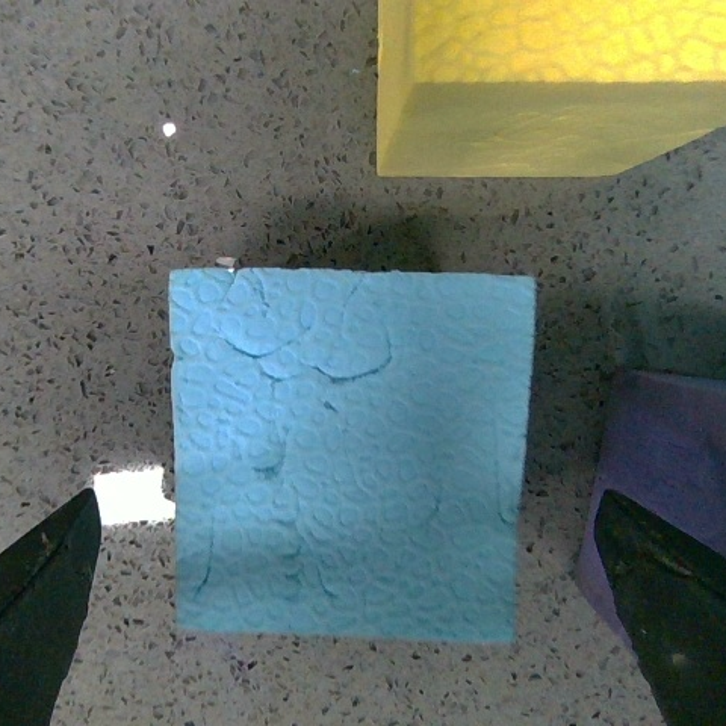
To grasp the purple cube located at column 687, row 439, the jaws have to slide right.
